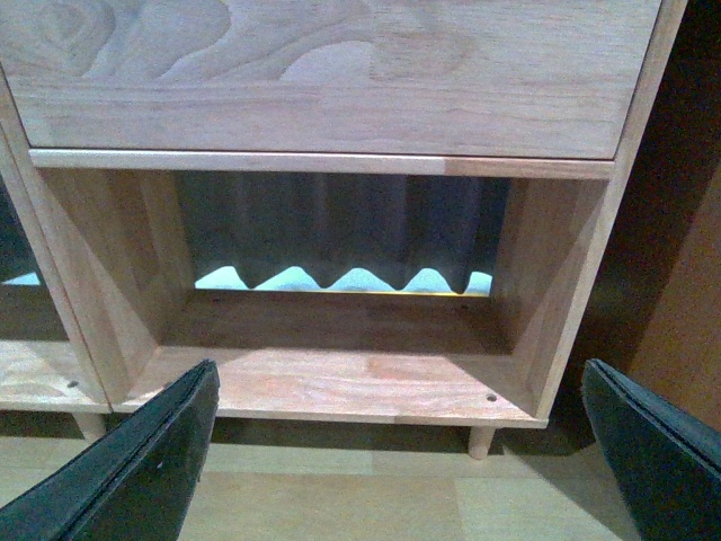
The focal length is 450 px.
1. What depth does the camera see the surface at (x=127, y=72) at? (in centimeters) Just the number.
38.0
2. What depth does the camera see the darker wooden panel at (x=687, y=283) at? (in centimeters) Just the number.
50.0
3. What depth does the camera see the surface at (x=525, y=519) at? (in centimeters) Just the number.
64.1
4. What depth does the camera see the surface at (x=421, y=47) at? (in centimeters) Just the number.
36.5
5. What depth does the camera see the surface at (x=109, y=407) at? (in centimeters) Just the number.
58.2
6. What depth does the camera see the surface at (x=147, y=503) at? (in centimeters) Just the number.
7.4
